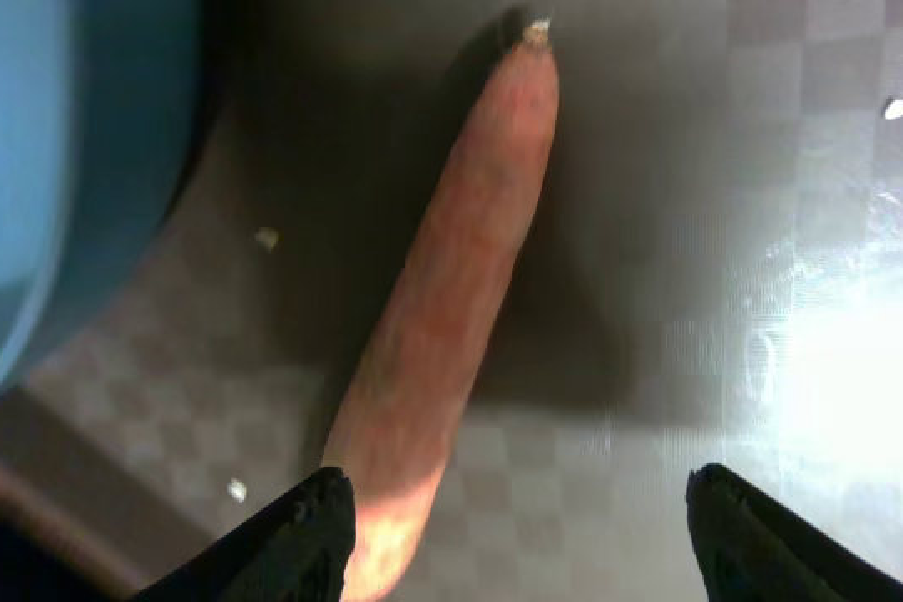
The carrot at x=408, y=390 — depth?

11.3 centimetres.

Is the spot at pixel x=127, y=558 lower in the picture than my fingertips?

Yes.

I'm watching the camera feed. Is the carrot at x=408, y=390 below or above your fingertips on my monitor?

Above.

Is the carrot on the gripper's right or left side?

Left.

